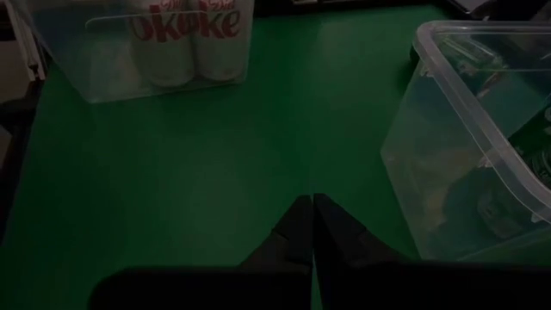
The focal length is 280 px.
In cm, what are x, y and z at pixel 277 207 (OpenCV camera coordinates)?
(0.1, 5.2, 28.7)

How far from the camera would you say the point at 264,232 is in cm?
27.0

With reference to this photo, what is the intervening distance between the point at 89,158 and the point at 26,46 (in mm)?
212

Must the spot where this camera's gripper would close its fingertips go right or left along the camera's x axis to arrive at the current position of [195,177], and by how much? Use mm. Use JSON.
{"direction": "left", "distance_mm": 97}

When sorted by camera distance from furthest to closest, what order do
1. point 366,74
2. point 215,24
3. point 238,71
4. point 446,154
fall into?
point 366,74, point 238,71, point 215,24, point 446,154

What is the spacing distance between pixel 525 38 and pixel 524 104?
7.7 cm

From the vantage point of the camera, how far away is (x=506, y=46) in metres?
0.245

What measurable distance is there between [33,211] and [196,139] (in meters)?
0.169

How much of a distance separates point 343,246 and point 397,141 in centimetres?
25.6

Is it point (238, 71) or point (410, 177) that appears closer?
point (410, 177)

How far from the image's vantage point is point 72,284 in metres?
0.231

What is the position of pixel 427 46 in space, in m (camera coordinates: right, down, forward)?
(0.114, -0.083, 0.212)

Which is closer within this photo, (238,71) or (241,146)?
(241,146)

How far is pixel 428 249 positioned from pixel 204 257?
203mm

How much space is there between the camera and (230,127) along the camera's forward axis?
1.142ft

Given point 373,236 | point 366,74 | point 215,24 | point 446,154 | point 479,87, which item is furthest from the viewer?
point 366,74

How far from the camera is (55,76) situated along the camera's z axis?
0.378 meters

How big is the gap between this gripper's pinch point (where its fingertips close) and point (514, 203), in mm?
140

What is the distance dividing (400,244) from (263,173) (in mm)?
156

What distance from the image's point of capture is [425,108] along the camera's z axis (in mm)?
235

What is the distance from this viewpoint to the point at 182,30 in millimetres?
312

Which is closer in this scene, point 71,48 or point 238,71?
point 71,48

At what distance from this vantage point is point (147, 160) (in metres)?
0.310

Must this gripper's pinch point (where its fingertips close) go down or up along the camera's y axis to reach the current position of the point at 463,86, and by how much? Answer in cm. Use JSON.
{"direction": "up", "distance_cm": 6.4}

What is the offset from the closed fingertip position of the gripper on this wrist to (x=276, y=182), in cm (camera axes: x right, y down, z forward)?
(-1.1, 1.0, 19.6)

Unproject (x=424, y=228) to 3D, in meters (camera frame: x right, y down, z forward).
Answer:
(0.136, 0.067, 0.259)

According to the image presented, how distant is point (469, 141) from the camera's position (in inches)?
7.42
